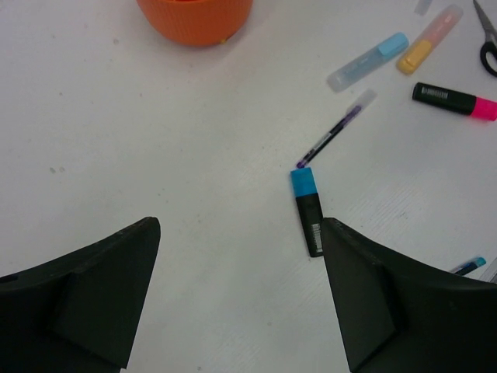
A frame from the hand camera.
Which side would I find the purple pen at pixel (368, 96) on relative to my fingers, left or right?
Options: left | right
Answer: right
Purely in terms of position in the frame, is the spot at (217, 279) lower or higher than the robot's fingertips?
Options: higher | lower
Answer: lower
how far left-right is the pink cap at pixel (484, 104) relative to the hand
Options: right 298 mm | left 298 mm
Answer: right 298 mm
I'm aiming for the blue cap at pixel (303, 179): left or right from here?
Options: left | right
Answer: right
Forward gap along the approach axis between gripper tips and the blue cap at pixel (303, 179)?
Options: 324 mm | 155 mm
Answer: 155 mm
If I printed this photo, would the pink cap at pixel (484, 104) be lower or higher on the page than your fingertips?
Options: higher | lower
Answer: higher
